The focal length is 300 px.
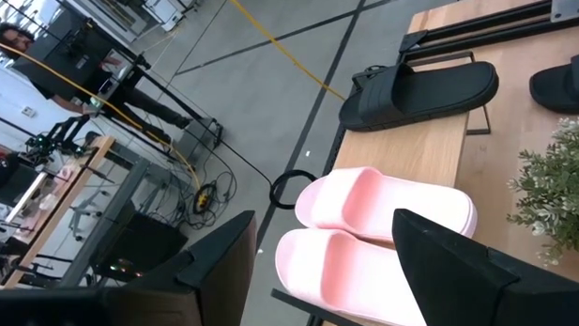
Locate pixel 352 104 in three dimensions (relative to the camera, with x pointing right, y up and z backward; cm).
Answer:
(11.4, 10.5, -54.9)

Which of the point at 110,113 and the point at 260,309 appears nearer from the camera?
the point at 260,309

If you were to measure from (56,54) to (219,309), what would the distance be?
107.30 inches

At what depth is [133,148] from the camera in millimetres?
2634

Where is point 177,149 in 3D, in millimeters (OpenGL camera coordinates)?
(-1125, 132, -3078)

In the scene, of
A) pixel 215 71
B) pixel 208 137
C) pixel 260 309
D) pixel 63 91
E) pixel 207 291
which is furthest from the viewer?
pixel 215 71

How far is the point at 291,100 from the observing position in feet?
8.389

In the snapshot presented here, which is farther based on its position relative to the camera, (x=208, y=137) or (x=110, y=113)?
(x=208, y=137)

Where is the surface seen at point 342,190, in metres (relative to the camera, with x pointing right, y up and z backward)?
(0.073, -0.037, -0.412)

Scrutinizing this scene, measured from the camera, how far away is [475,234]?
1.578 ft

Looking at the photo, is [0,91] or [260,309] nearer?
[260,309]

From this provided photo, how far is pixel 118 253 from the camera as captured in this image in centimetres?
213.9

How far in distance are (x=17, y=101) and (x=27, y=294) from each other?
4.581 m

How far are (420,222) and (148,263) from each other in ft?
8.372

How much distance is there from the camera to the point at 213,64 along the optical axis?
4.125 metres

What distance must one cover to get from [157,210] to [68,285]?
0.787 metres

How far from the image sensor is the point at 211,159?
112.28 inches

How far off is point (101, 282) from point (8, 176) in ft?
3.368

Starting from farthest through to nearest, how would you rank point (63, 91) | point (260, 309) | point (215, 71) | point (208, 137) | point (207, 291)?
point (215, 71)
point (208, 137)
point (63, 91)
point (260, 309)
point (207, 291)

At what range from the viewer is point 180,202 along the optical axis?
8.721 feet

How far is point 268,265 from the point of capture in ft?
5.964

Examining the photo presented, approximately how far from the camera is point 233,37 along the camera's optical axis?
415.1cm

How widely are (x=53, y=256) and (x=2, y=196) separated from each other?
0.618 m
